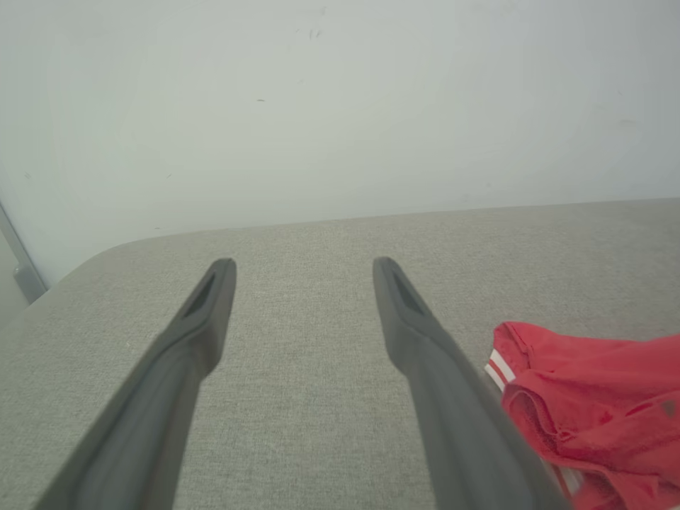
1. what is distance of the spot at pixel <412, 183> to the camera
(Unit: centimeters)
69 centimeters.
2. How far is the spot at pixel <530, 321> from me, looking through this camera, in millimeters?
287 millimeters or so.
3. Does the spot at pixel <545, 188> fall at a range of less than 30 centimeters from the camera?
no
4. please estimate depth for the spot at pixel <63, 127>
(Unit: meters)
I'd estimate 0.62 meters.
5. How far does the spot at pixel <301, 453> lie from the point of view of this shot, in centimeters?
The depth is 21 centimeters.
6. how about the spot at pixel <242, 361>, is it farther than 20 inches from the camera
no
